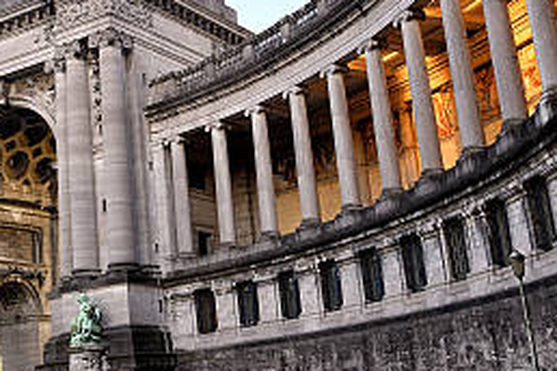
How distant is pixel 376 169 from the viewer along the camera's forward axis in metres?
42.4

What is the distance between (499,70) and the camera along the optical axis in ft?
80.8

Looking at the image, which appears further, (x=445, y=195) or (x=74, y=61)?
(x=74, y=61)

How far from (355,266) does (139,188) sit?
1018 centimetres

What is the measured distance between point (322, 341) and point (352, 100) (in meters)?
12.9

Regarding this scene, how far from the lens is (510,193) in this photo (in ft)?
75.7

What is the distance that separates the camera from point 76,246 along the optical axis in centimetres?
3633

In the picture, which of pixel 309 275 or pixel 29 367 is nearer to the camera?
pixel 309 275

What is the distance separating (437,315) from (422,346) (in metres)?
1.09

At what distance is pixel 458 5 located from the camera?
2701 centimetres

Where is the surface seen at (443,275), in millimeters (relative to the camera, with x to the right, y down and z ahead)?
(4821, 2586, 27496)

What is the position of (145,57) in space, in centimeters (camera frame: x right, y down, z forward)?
(-564, -545, 3867)

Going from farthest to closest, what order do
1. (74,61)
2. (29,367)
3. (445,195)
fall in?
1. (29,367)
2. (74,61)
3. (445,195)

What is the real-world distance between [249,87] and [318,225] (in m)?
6.79

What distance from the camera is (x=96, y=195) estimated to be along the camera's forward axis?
3688cm

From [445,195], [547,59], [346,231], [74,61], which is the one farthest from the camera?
[74,61]

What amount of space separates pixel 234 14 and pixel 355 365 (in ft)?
73.9

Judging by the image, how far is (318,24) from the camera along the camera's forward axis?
3331 centimetres

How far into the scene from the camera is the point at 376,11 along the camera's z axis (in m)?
31.3

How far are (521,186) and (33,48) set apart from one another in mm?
24713

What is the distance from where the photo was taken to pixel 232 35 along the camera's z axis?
147 ft

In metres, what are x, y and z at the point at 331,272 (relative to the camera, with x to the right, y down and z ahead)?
(1.85, 3.05, 33.06)

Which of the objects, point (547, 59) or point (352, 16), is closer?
point (547, 59)
